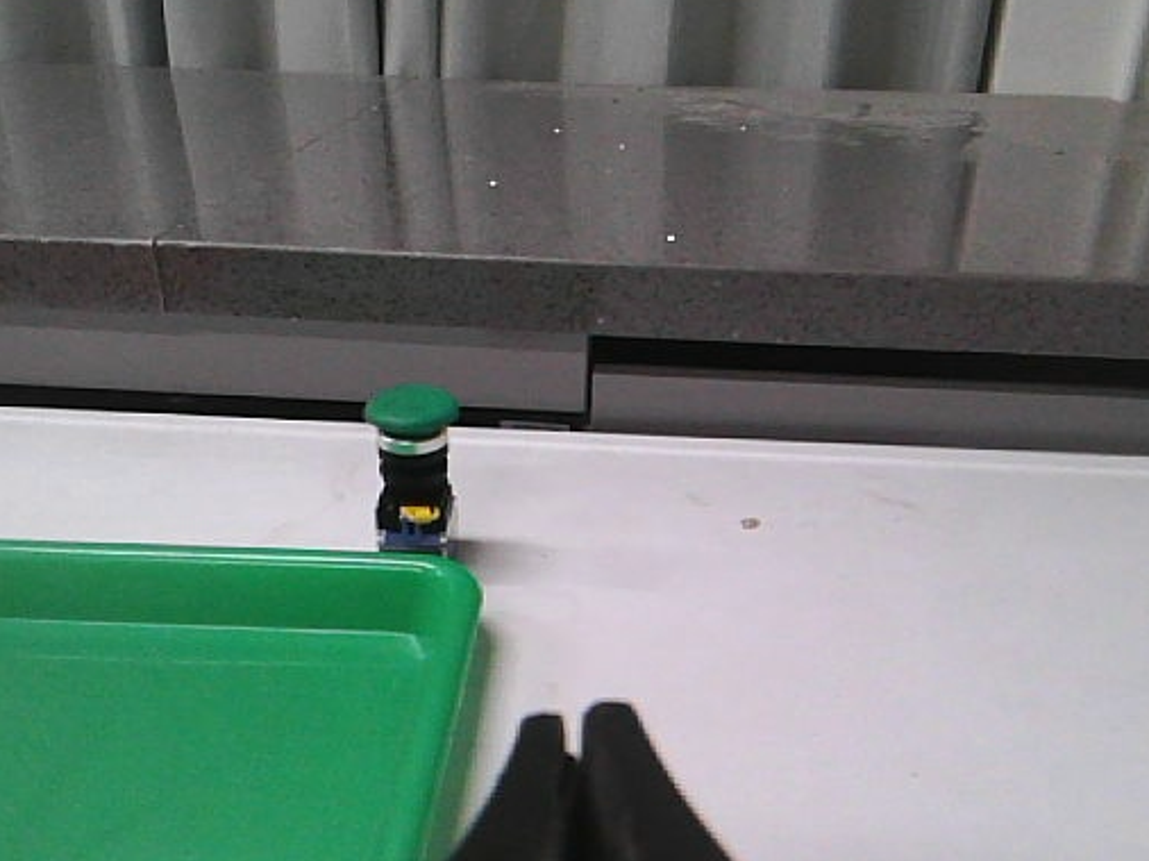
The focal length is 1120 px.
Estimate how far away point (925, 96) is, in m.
1.056
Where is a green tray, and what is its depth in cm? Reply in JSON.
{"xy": [151, 771], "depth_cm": 37.3}
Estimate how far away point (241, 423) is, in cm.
61.3
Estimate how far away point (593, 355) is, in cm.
60.4
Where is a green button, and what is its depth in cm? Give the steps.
Pixel: (412, 412)
Opposite edges: (364, 412), (457, 412)
Size in pixels = 457 - 364 = 93 px
Physical size: about 3.7 cm
Depth = focal length * physical size / size in pixels = 1120 * 3.7 / 93 = 44.6 cm
